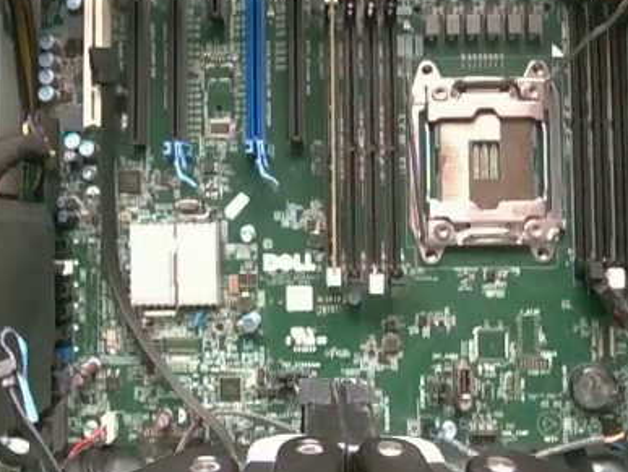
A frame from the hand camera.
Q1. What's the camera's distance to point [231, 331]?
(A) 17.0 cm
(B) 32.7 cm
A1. (B) 32.7 cm

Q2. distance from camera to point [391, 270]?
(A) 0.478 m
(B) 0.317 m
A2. (B) 0.317 m

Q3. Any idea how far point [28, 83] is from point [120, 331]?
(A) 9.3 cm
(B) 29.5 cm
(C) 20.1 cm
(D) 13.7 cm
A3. (D) 13.7 cm

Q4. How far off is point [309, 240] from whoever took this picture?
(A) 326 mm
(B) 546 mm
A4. (A) 326 mm

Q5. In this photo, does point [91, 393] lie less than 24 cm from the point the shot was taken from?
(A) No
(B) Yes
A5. (A) No

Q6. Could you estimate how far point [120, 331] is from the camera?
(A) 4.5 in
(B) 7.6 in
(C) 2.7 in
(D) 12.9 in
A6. (D) 12.9 in

